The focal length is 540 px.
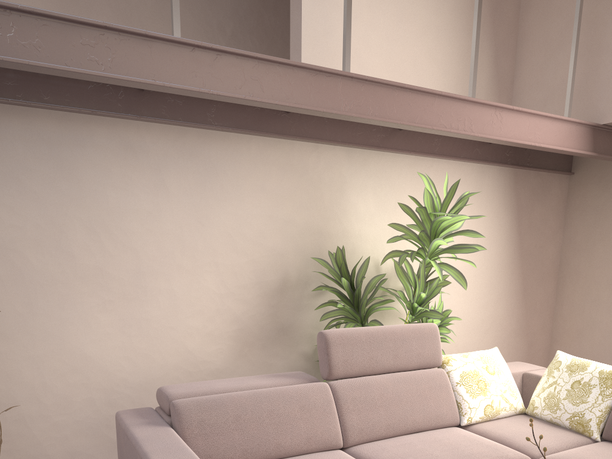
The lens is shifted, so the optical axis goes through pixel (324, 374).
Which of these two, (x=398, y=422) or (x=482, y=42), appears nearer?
(x=398, y=422)

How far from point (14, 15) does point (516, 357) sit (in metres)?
4.23

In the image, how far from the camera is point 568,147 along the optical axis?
367cm

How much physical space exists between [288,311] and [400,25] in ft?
6.99

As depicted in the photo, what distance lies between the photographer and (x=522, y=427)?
10.0ft

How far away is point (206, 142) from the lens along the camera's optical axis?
317 centimetres

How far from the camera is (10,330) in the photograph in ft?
9.42

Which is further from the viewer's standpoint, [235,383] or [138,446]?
[235,383]

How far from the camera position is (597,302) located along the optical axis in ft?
15.2

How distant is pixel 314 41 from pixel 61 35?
1.83 metres

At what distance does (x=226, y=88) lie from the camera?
2.49m

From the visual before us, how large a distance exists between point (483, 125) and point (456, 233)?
659 millimetres

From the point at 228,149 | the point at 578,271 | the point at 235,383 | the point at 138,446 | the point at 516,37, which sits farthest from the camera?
the point at 578,271

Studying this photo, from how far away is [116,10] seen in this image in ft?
14.3

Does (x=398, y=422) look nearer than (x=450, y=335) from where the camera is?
Yes

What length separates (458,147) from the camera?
4070 millimetres

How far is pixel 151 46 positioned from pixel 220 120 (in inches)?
34.8

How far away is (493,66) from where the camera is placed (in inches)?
166

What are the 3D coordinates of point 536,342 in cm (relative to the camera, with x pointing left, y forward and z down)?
(-196, 498, -30)

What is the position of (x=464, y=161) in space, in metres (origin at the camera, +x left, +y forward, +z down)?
(-1.06, 4.10, -1.61)

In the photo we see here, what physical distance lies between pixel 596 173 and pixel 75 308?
13.7 feet

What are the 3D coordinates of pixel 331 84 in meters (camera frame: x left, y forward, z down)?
(-0.04, 2.74, -1.46)

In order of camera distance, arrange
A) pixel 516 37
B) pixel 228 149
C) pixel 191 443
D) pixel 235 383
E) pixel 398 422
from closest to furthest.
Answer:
pixel 191 443 < pixel 235 383 < pixel 398 422 < pixel 228 149 < pixel 516 37
